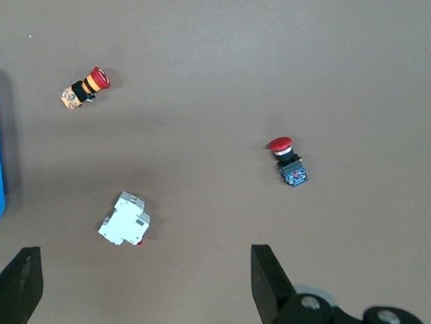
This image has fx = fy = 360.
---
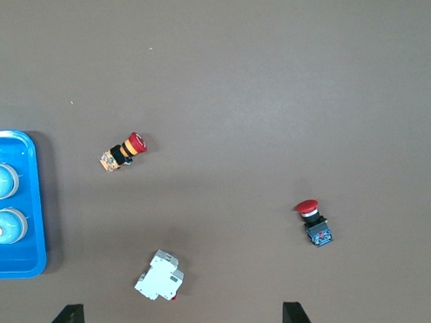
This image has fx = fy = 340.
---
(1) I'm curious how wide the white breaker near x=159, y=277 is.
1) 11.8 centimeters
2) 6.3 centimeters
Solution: 2
